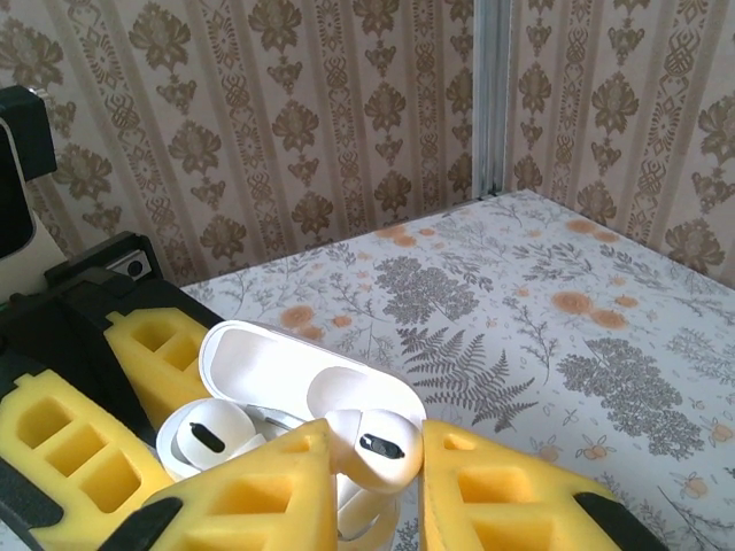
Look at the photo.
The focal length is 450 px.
what depth is the spot at (45, 449) at
Round it.
Answer: 10 cm
is the spot at (232, 467) nearer to camera compared to the spot at (211, 401)
(yes/no)
Answer: Yes
distance camera the spot at (583, 258)
Round it.
Answer: 55 cm
camera to the spot at (38, 439) distance pls
Round it.
Answer: 10 cm
What's the depth to the spot at (528, 359)? Round it.
Answer: 42 cm
Roughly how far is the spot at (211, 401) from the spot at (528, 359) in the actual scene? Round it.
Answer: 37 cm
How far from the spot at (38, 439) is the spot at (232, 467)? Round it.
Answer: 6 cm
distance from camera to the spot at (505, 315)? Round it.
Answer: 48 cm
